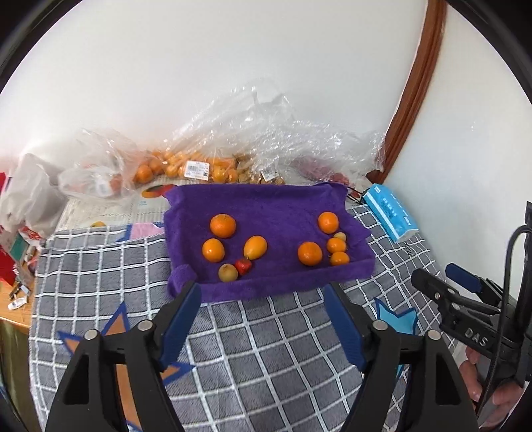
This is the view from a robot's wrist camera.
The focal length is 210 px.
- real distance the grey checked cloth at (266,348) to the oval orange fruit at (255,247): 145mm.
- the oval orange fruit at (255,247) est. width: 36mm.
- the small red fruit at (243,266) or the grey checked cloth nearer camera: The grey checked cloth.
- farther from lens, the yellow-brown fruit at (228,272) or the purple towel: The purple towel.
